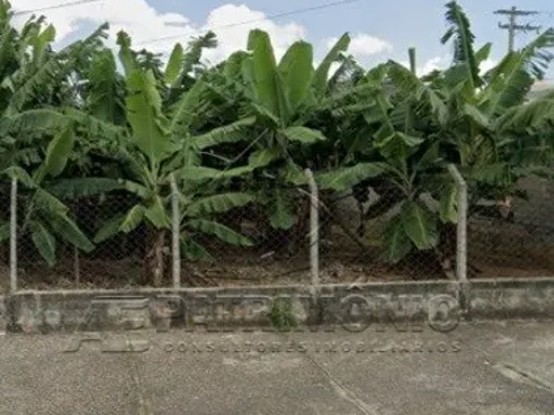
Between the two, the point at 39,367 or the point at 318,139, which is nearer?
the point at 39,367

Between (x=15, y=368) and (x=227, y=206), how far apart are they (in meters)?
3.25

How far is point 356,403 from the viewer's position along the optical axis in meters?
7.09

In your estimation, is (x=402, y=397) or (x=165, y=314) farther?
(x=165, y=314)

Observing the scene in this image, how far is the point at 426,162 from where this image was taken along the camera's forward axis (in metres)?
10.7

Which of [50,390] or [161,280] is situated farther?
[161,280]

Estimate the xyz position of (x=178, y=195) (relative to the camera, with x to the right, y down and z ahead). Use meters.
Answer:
(-1.15, -0.14, 9.83)

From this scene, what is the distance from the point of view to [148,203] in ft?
32.8

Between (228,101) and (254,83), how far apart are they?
806 millimetres

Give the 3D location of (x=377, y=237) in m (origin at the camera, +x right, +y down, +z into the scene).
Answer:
(1.40, 0.42, 11.69)

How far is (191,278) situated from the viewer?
10689 mm

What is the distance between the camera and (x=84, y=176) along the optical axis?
34.9ft

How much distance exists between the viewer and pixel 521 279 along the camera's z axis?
10.2m

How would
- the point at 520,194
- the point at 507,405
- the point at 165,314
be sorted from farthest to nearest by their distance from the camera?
the point at 520,194, the point at 165,314, the point at 507,405

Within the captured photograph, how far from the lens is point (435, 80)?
1112cm

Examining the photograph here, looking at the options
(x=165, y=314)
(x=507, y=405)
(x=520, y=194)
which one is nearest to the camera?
(x=507, y=405)

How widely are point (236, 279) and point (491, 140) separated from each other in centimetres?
366

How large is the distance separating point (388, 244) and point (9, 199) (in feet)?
15.4

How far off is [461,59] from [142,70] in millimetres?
4109

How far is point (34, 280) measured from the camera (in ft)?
34.3

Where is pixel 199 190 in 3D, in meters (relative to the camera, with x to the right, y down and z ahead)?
(-0.96, -0.21, 10.43)

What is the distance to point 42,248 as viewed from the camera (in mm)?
9781

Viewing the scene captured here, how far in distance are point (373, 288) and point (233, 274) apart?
203 cm
